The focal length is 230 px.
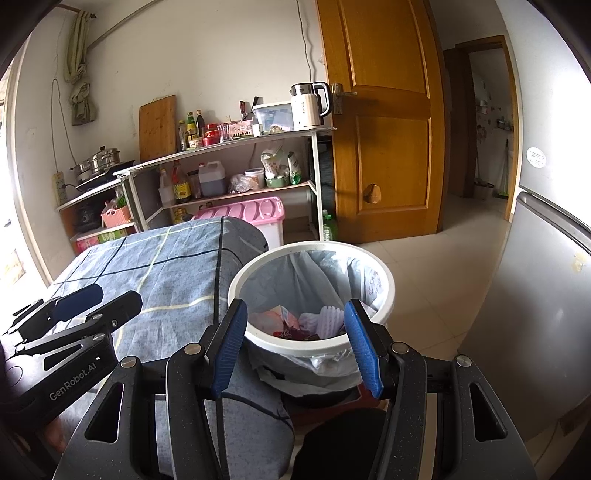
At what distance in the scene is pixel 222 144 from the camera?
923 millimetres

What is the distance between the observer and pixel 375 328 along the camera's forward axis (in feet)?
0.30

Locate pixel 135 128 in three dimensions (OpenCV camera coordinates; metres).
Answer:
(-1.147, -0.864, 1.174)

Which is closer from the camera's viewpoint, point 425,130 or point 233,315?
point 233,315

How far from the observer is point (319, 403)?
359 millimetres

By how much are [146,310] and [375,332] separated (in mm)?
340

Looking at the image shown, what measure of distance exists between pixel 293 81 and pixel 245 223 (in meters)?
1.17

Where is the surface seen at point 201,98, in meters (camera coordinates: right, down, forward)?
(-0.615, -0.989, 1.174)

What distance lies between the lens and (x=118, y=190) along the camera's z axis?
1.00 metres

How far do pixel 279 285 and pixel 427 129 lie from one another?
4.401ft

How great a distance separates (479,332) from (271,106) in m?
1.38

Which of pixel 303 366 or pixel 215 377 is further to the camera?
pixel 303 366

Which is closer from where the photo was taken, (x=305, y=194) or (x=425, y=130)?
(x=425, y=130)

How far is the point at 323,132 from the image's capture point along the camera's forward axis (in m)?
1.01

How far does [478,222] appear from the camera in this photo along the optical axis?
1.55 m

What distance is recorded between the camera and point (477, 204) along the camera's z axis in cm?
192.9

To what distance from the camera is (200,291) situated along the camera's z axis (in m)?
0.32
